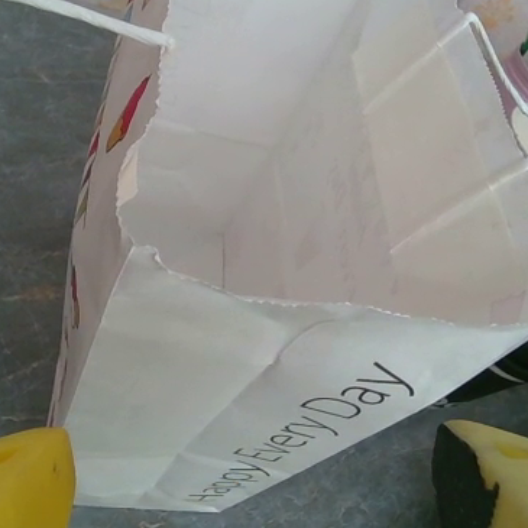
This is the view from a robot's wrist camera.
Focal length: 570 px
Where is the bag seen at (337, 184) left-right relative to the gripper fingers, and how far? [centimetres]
Just about 4.3 centimetres right.
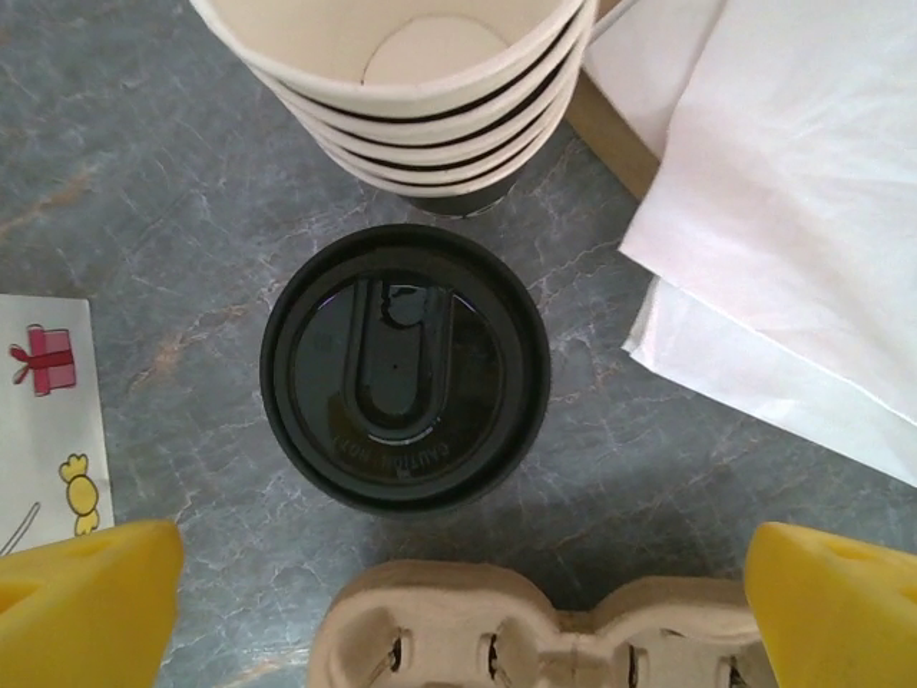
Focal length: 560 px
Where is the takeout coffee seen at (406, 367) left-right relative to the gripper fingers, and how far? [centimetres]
Just about 1.7 centimetres left.
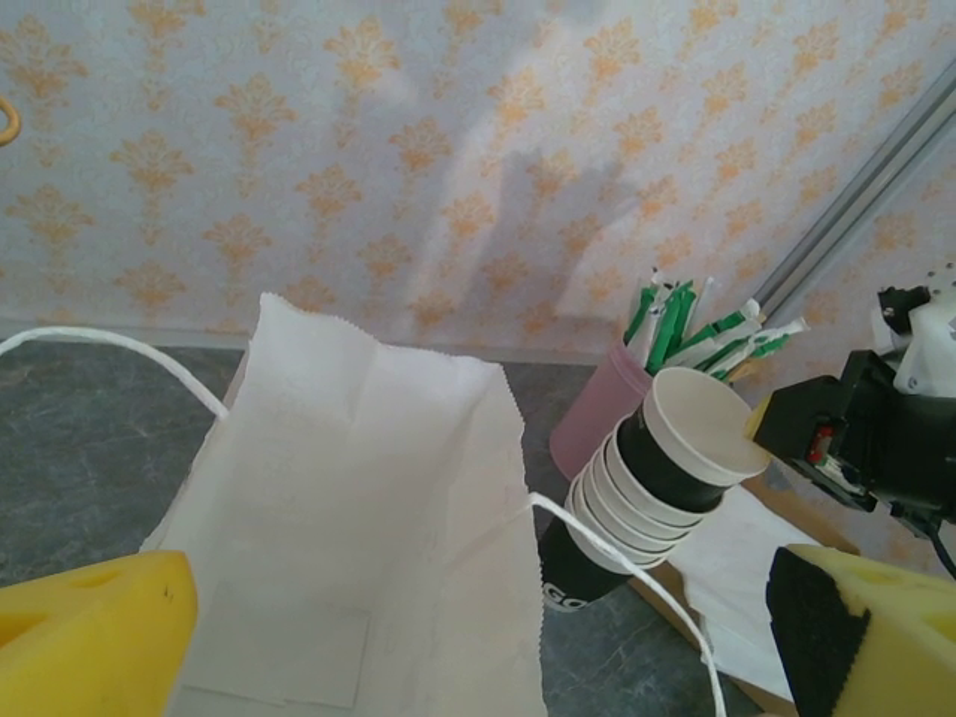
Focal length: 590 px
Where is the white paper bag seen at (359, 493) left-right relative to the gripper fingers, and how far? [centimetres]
Just about 6.6 centimetres left.
